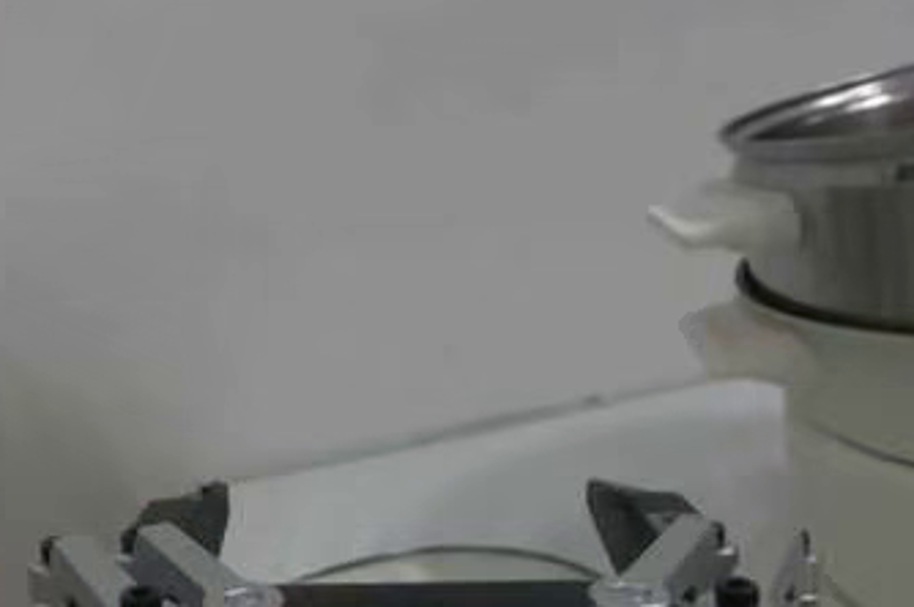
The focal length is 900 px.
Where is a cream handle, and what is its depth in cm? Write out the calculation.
Location: (734, 217)
Endpoints: (653, 208), (799, 224)
Span in pixels = √((799 - 653)² + (224 - 208)²) = 147 px
True span ≈ 6.5 cm
Distance from the camera = focal length × true span / span in pixels = 900 × 6.5 / 147 = 39.8 cm
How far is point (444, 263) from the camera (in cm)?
71.2
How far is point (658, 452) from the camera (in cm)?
61.4
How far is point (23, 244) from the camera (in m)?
0.731
